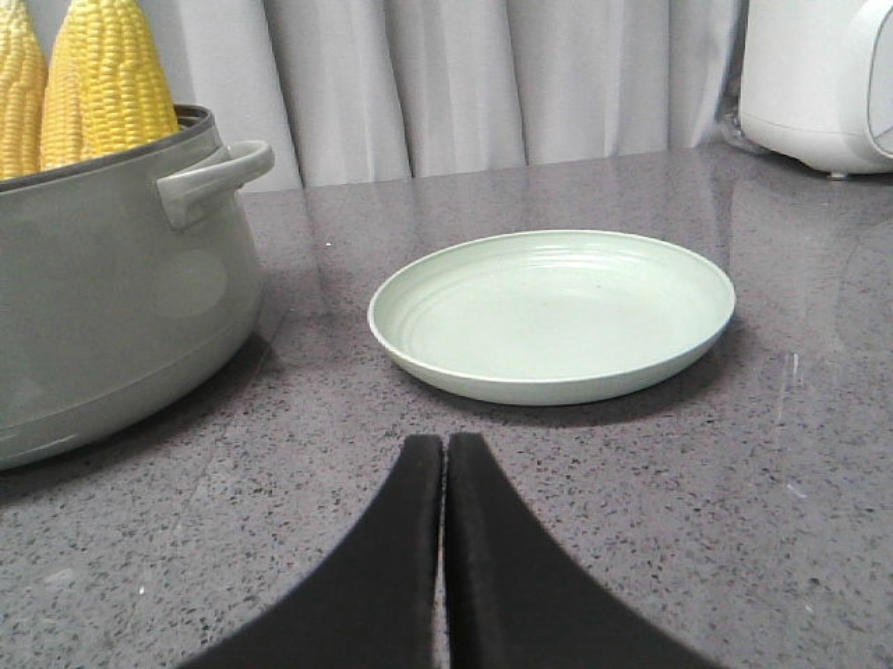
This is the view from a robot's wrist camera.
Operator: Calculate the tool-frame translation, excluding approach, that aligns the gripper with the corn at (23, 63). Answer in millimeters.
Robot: 252 millimeters to the left / 62 millimeters up
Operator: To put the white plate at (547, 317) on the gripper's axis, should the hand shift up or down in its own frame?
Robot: down
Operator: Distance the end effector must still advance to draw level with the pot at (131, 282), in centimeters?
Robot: 19.4 centimeters
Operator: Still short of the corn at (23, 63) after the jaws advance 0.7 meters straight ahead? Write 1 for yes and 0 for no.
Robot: 0
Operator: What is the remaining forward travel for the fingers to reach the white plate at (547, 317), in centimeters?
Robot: 27.6 centimeters
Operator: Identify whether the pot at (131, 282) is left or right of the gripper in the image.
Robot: left
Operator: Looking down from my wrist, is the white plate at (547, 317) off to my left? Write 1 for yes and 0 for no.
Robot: 0
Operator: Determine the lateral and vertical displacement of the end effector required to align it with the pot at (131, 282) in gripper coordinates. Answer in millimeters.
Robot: 138 millimeters to the left / 27 millimeters down
